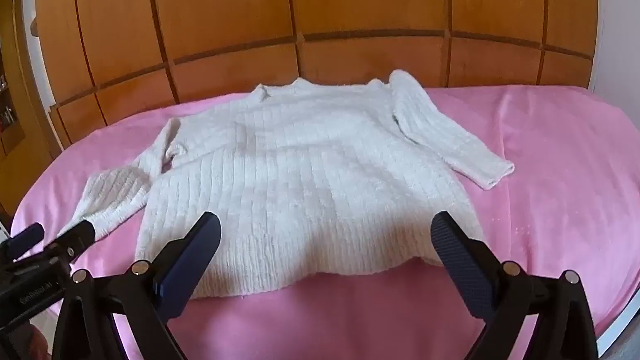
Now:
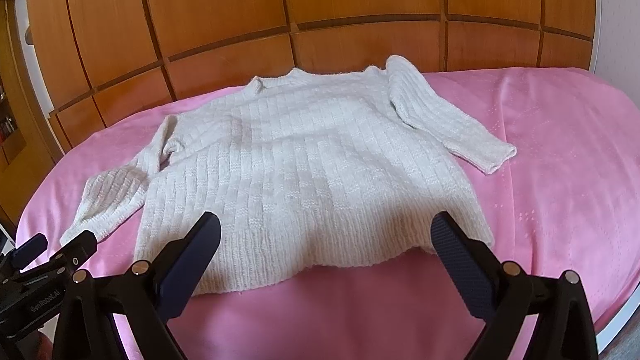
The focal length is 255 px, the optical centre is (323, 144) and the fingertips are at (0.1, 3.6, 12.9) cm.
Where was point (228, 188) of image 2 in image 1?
[231, 193]
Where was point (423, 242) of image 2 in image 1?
[423, 252]
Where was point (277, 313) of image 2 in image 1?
[280, 318]
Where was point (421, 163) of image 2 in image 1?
[422, 176]
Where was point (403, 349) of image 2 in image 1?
[402, 355]
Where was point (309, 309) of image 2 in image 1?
[312, 315]
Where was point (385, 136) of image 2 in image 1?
[388, 149]
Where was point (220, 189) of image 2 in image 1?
[223, 194]
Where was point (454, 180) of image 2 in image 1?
[453, 194]
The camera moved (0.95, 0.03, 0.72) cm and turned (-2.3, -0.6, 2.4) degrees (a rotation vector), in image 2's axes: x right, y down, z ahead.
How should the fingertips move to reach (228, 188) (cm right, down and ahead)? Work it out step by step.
In image 1: (231, 193)
Lens distortion: small
Without the rotation = (231, 193) rotated by (2.3, 0.6, -2.4) degrees = (237, 186)
Parallax in x = 237 - 228 = 9 px, too small to triangulate
Estimated depth: about 29.5 cm
Right of the camera: about -11.7 cm
Down from the camera: about 5.3 cm
Offset = (right, down, depth) - fingertips = (-11.7, 5.3, 29.5) - (0.1, 3.6, 12.9) = (-11.8, 1.7, 16.6) cm
Would the fingertips close on that exact spot? no
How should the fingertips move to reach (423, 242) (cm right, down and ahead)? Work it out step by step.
In image 1: (423, 252)
Lens distortion: too large to triangulate
Estimated depth: about 20.7 cm
Right of the camera: about 9.1 cm
Down from the camera: about 8.9 cm
Offset = (right, down, depth) - fingertips = (9.1, 8.9, 20.7) - (0.1, 3.6, 12.9) = (9.0, 5.3, 7.8) cm
Would the fingertips close on that exact spot? no
